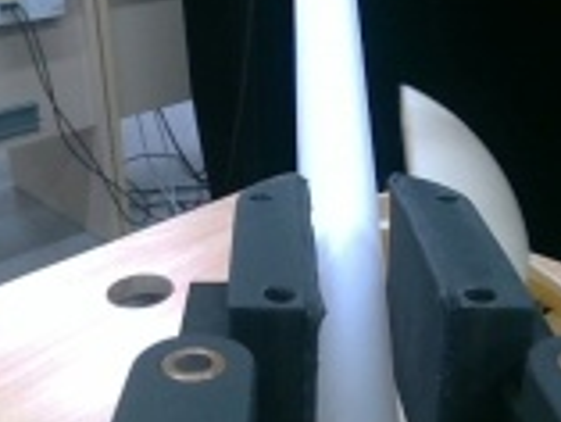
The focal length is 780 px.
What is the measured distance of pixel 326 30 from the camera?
0.413 ft

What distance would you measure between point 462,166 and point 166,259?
0.421 meters

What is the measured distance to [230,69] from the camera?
1.645 meters

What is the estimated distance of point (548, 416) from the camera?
6.6cm

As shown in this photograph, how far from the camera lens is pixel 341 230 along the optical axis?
104 millimetres

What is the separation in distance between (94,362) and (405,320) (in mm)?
429

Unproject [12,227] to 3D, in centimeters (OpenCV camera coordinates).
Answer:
(-67.9, 4.0, 194.8)

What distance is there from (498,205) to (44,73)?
4.963ft

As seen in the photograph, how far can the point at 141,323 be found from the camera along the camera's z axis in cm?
53.2

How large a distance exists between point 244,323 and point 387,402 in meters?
0.024

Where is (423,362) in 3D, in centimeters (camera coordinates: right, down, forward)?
(1.5, 1.6, 8.3)

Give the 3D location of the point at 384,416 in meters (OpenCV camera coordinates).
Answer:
(0.012, 0.023, 0.089)

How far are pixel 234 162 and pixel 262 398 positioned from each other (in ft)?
5.438

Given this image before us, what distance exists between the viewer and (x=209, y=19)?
160.6 centimetres

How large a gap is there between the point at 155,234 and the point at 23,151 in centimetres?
152.2

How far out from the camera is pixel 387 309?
100 mm

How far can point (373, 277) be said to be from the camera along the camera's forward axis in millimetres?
101

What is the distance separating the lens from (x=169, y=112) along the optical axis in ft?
7.055
